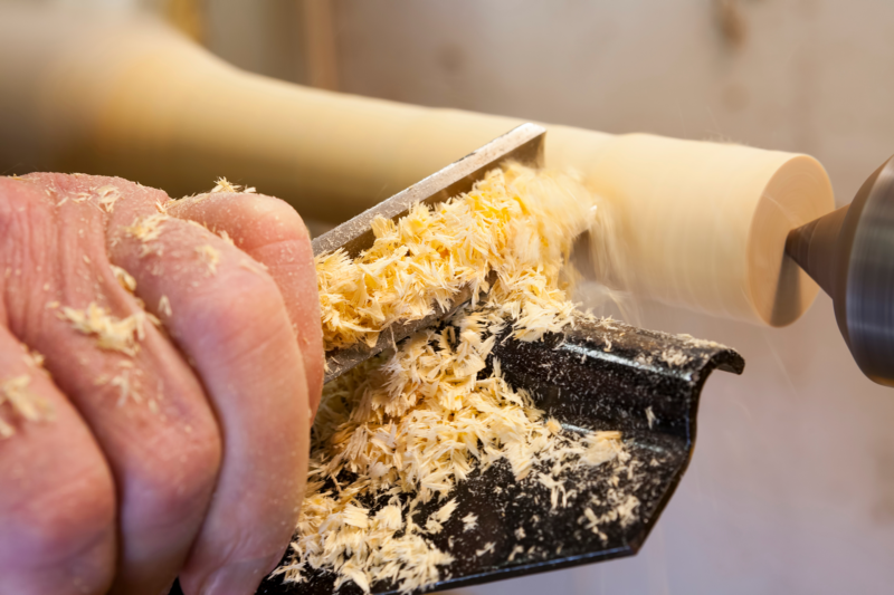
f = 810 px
I want to know how far the dark metal cone is from the camera. In centimetres, please. Answer in a sentence.
=> Looking through the camera, the dark metal cone is about 17.4 centimetres away.
Please tell me the depth of the spot at [567, 156] as seen from the camera. In centimetres, please. Answer in a sentence.
=> The depth of the spot at [567, 156] is 21.7 centimetres.
Quick check: how far is the spot at [227, 437] from the dark metal cone at [818, 248] (centimetres)? Answer in a sentence.
=> The direct distance between the spot at [227, 437] and the dark metal cone at [818, 248] works out to 12.8 centimetres.
